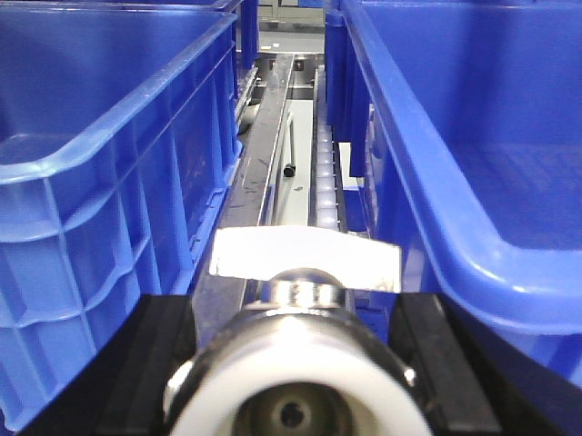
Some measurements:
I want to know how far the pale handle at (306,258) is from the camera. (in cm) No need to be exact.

The depth of the pale handle at (306,258) is 11 centimetres.

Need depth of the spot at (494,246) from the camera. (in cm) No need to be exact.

In this image, the depth of the spot at (494,246) is roughly 13 centimetres.

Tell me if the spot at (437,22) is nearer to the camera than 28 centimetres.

No

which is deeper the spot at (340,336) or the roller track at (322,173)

Of the spot at (340,336) and the roller track at (322,173), the more remote from the camera is the roller track at (322,173).

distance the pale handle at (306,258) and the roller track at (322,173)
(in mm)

The pale handle at (306,258) and the roller track at (322,173) sit about 368 millimetres from each other.

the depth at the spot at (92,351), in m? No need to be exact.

The distance between the lens and the spot at (92,351) is 0.23 metres.

